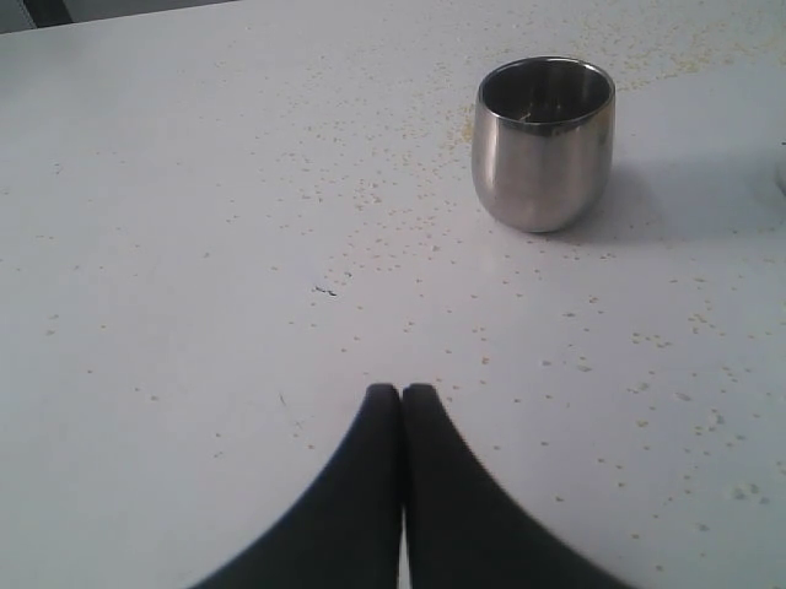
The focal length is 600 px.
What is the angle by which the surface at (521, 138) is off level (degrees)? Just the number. 75
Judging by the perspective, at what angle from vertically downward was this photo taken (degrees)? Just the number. 43
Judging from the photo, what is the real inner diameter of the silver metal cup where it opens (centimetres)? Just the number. 6.0
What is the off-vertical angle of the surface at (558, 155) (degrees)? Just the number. 10
